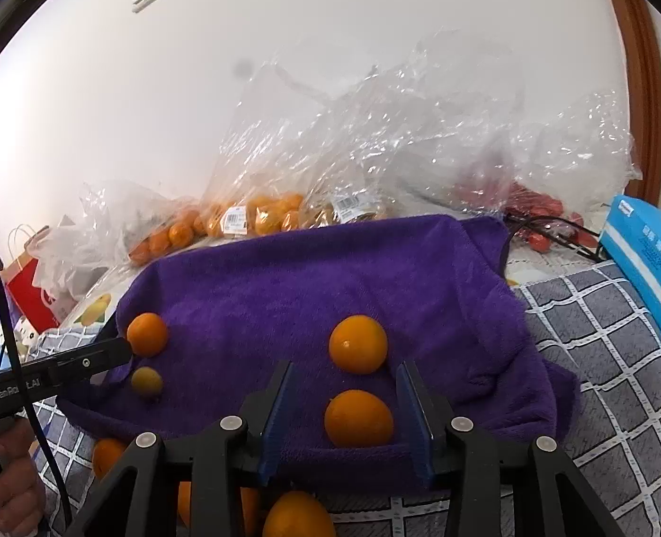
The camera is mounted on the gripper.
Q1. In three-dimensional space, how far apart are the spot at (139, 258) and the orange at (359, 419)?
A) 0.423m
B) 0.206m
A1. A) 0.423m

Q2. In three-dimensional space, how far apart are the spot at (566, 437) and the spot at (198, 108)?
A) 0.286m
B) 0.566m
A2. B) 0.566m

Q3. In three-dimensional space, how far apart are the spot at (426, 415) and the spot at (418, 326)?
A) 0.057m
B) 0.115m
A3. B) 0.115m

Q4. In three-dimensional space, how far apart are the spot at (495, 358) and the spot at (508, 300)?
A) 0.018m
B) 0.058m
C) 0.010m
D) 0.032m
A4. D) 0.032m

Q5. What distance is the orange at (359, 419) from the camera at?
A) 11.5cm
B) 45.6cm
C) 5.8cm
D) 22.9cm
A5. A) 11.5cm

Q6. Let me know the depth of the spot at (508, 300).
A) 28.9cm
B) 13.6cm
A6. B) 13.6cm

